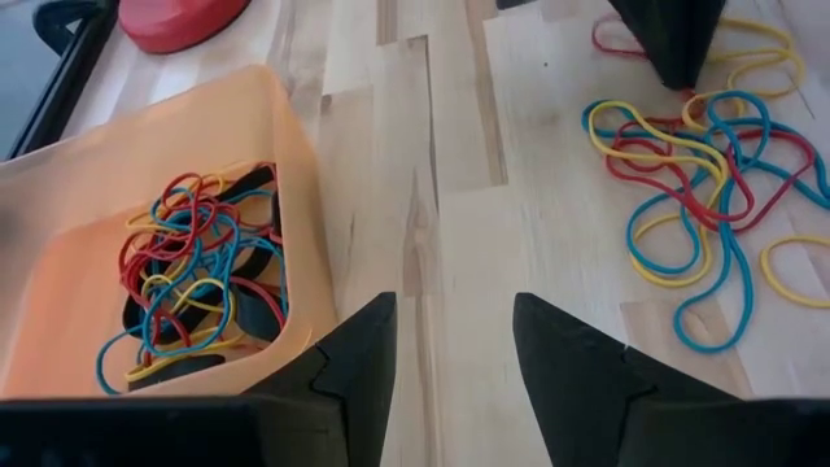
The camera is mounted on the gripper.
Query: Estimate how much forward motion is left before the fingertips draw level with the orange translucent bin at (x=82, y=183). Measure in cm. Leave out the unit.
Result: 19.3
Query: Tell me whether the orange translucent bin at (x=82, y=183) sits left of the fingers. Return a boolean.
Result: true
